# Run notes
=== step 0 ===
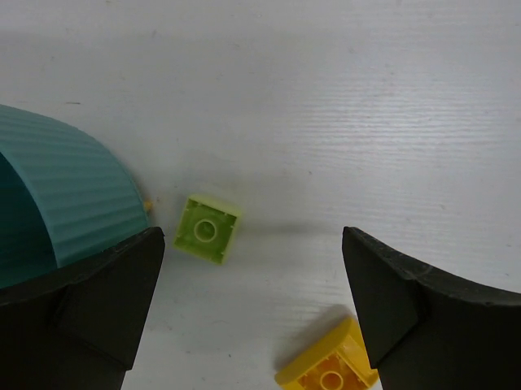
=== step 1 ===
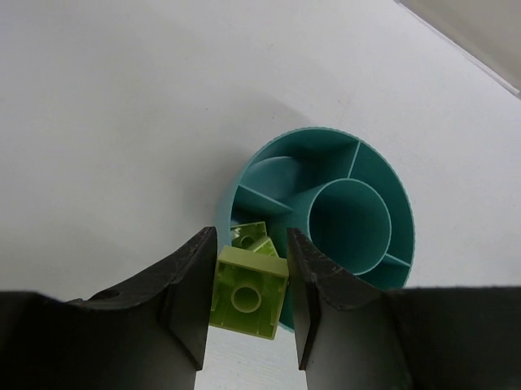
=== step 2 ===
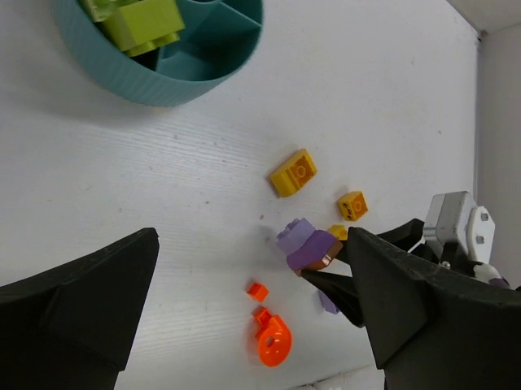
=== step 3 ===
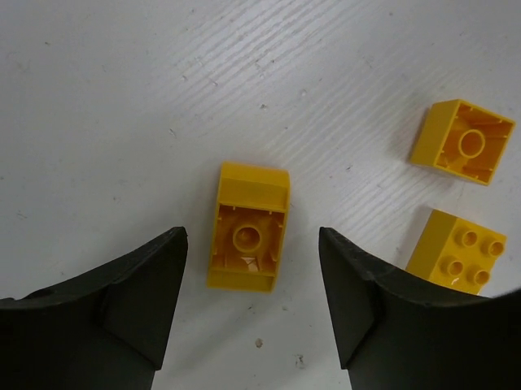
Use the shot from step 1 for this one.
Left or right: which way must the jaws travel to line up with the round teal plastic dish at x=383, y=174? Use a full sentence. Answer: Compared with the jaws, the round teal plastic dish at x=383, y=174 is off to the right.
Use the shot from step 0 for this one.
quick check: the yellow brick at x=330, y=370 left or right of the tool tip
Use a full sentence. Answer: To reach the yellow brick at x=330, y=370, the hand has to go right.
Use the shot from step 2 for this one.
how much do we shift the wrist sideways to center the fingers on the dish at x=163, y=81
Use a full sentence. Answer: Relative to the jaws, the side-to-side position of the dish at x=163, y=81 is 6.2cm left.
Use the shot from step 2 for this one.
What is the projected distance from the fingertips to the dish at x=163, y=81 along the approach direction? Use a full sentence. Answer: For the fingertips to be even with the dish at x=163, y=81, the arm must advance 11.7cm.
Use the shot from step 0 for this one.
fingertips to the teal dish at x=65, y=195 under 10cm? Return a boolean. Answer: True
